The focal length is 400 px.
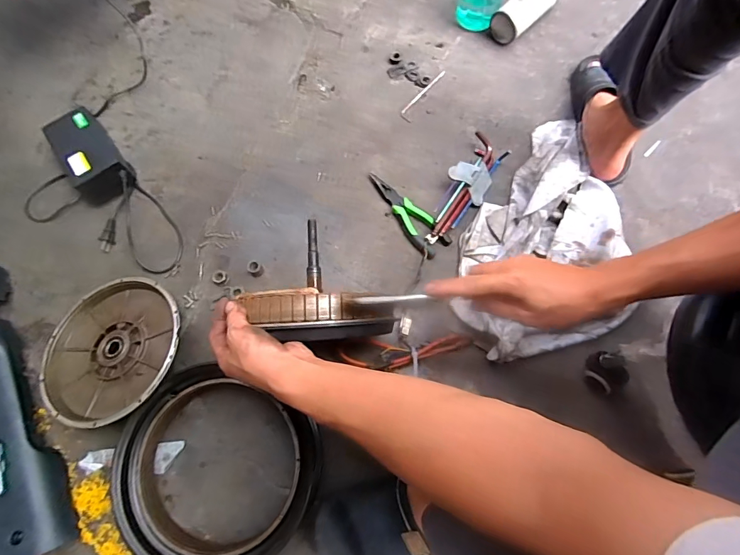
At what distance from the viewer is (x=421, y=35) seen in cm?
83.6

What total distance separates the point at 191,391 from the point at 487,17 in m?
0.891

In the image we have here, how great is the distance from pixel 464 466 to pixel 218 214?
606mm

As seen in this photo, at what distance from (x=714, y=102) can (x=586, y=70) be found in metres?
0.264

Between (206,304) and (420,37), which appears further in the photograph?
(420,37)

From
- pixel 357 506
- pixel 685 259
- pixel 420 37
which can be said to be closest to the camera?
pixel 685 259

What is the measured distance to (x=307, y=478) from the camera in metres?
0.536

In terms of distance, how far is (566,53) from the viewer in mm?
817

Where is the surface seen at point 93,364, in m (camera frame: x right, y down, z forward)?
(-0.406, 0.128, 0.591)

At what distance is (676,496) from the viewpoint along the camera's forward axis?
0.196 metres

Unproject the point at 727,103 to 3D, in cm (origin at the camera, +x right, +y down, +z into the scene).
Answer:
(68.4, -33.3, 76.9)

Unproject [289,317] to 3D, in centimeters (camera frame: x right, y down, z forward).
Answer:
(-8.7, 4.4, 43.8)

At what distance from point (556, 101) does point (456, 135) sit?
0.705 ft

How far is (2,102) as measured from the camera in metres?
0.789

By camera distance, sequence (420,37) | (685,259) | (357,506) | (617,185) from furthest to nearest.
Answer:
(420,37) > (617,185) > (357,506) > (685,259)

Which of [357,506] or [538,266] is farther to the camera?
[357,506]

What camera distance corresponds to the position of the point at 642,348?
519mm

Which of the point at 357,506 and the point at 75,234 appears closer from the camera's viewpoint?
the point at 357,506

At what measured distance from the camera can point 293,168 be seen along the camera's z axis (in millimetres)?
743

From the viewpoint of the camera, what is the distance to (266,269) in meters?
0.677

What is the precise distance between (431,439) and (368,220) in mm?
479

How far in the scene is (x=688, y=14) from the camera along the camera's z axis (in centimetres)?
43.0

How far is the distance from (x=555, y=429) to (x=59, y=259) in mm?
779
